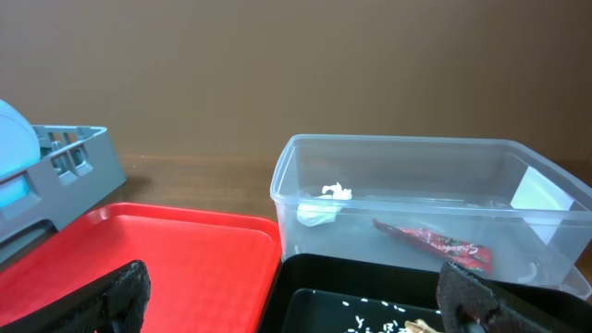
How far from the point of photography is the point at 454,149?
1.372 ft

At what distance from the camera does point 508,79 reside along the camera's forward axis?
1.750ft

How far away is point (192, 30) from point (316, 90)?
254mm

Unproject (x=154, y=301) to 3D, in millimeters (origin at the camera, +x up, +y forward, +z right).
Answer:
(-140, 309, -143)

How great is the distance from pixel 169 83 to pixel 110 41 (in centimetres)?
13.2

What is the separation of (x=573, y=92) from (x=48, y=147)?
958 mm

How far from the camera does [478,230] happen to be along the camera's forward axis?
278mm

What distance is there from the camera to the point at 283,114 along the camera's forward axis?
1.982 feet

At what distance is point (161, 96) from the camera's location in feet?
2.01

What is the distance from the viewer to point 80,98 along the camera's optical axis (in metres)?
0.63

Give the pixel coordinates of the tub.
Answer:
(416,198)

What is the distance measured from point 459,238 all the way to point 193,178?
438mm

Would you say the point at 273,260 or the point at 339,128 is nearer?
the point at 273,260

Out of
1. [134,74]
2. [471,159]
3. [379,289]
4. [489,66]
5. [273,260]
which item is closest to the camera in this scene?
[379,289]

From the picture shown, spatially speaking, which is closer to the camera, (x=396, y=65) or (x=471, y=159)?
(x=471, y=159)

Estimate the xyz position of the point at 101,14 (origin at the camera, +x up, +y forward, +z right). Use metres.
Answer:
(0.282, 0.553, -0.357)

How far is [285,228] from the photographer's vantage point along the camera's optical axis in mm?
315

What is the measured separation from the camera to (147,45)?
0.57 metres

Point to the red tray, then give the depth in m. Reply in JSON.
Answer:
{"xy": [158, 254], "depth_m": 0.370}
